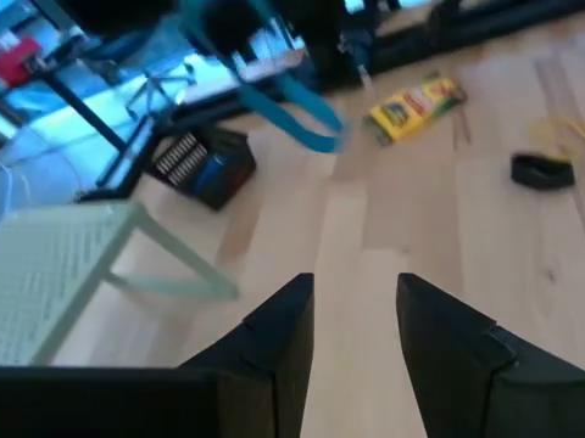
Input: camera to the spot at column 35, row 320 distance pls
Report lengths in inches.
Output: Approximately 11.5 inches.
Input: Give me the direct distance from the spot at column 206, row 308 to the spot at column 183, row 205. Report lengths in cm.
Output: Approximately 20.6 centimeters.
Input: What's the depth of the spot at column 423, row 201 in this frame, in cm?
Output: Approximately 38.8 centimeters.
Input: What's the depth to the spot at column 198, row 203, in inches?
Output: Approximately 22.7 inches.
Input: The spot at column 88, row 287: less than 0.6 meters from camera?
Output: Yes.
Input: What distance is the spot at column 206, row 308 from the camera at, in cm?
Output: Approximately 43.9 centimeters.
